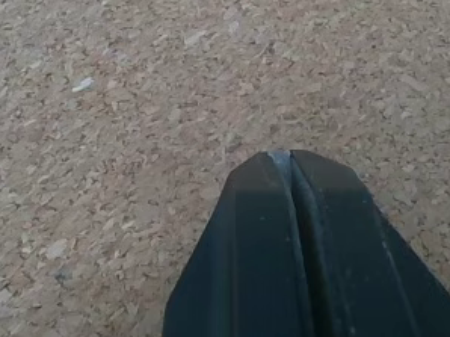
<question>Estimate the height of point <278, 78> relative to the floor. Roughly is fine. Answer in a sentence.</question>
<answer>Relative to the floor, the height of point <278, 78> is 0 inches.</answer>
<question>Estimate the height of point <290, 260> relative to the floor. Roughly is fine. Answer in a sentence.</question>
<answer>Relative to the floor, the height of point <290, 260> is 1 inch.</answer>
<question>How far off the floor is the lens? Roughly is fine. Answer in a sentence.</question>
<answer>The camera is 4 inches above the floor.</answer>
